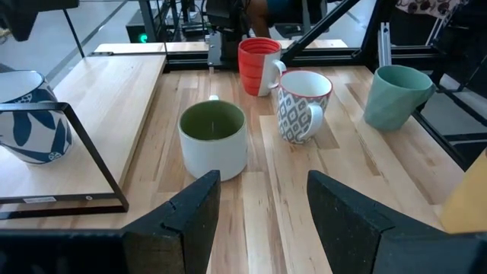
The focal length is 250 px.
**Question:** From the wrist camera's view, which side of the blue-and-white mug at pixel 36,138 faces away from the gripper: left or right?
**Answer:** left

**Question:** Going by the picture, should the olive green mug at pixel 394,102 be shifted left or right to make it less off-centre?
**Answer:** left

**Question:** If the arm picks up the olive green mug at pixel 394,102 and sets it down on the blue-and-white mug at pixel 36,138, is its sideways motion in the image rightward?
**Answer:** no

